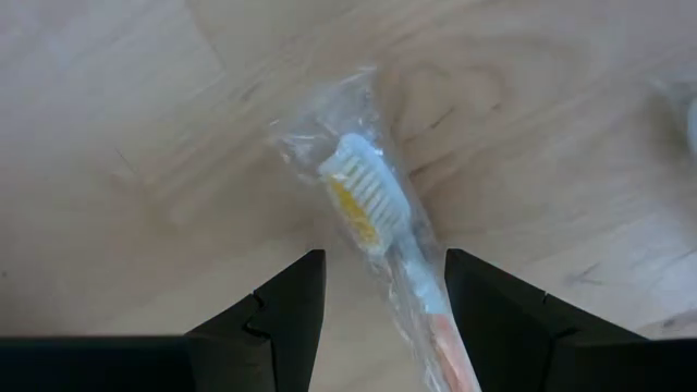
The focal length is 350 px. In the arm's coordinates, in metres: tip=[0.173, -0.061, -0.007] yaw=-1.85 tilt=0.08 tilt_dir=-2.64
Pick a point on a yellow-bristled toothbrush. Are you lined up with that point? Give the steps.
Yellow-bristled toothbrush: at (366, 194)
Where the gripper would land: (383, 258)
Error right in the picture ≈ -0.005 m
Error up in the picture ≈ 0.022 m
Picture right, in the arm's axes = (cos(yaw), sin(yaw)) = (cos(-1.85), sin(-1.85)) = (-0.276, -0.961)
Picture up, in the arm's axes = (-sin(yaw), cos(yaw)) = (0.961, -0.276)
Move = error right × picture right + error up × picture up = -0.005 × (-0.276, -0.961) + 0.022 × (0.961, -0.276) = (0.023, -0.001) m
New position = tip + move = (0.173, -0.061) + (0.023, -0.001) = (0.196, -0.062) m
Length of the move = √(0.023² + (-0.001)²) = 0.023 m
Lined up (within 0.02 m)? 0.023 ≥ 0.02, so no
